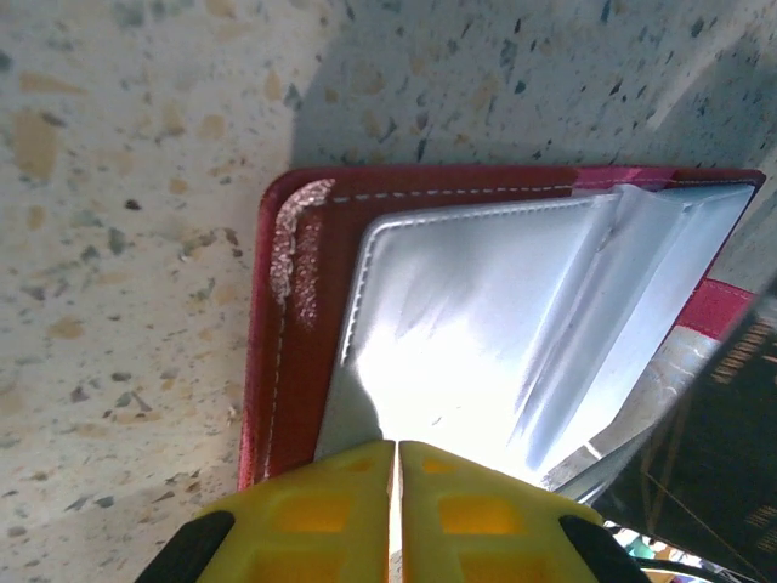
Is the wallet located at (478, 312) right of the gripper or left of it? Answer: For the wallet located at (478, 312), it's right.
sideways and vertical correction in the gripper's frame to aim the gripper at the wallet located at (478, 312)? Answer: It's 1.5 centimetres right and 2.9 centimetres up.
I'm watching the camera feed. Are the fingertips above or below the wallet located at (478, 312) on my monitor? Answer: The fingertips appear below the wallet located at (478, 312) in the shot.
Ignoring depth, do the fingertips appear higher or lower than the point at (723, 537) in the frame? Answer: The fingertips are higher in the frame.
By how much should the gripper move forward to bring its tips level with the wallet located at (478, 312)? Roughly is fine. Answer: Approximately 1 centimetre.
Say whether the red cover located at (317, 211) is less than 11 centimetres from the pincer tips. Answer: yes
